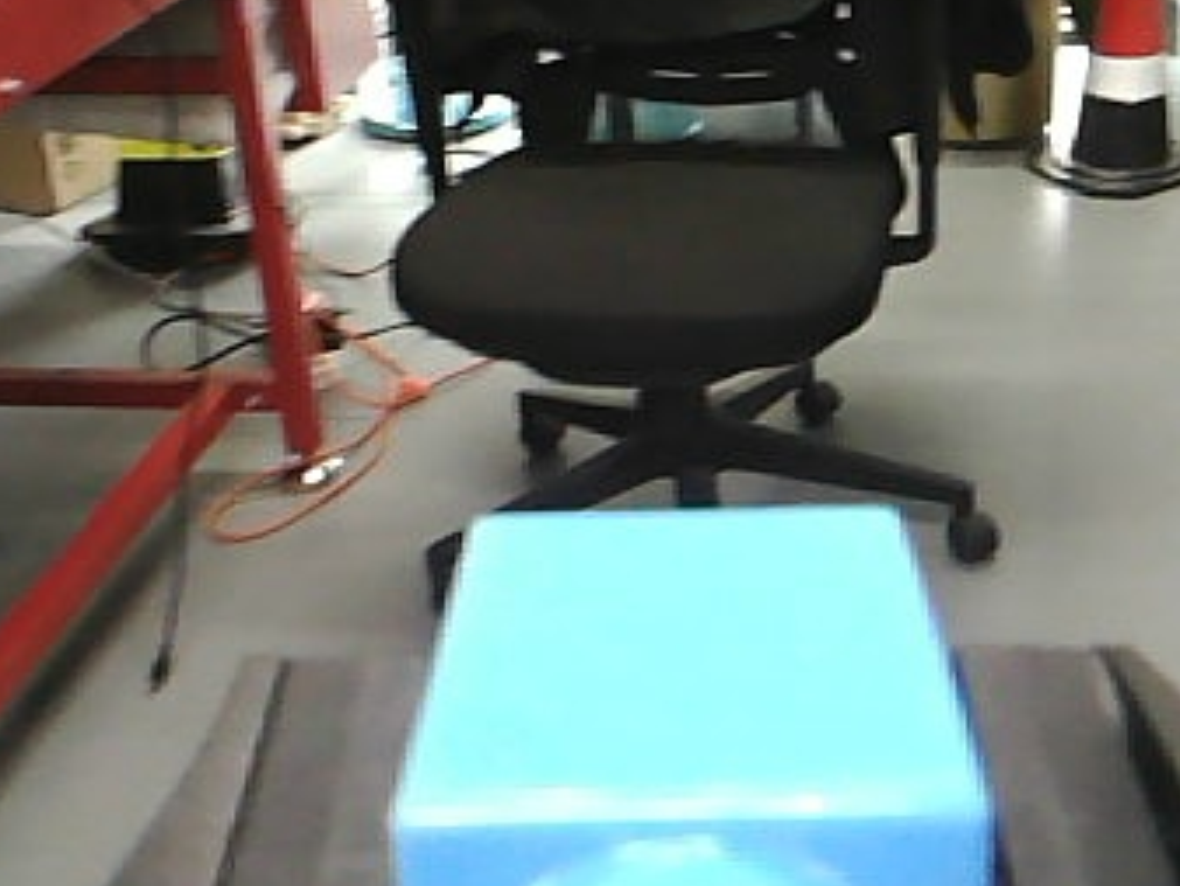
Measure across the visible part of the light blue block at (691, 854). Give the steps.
Physical size ≈ 3.0 cm
Endpoints: (393, 854), (996, 854)
Apparent size = 996 - 393 = 603 px
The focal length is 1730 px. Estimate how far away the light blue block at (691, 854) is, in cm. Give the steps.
Distance = focal length · physical size / apparent size = 1730 · 3.0 / 603 = 8.6 cm
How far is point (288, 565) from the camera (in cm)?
201.2
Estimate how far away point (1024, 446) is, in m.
2.153
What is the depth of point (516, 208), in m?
1.839
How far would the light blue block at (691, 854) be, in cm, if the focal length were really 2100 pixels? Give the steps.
Distance = focal length · physical size / apparent size = 2100 · 3.0 / 603 = 10.4 cm
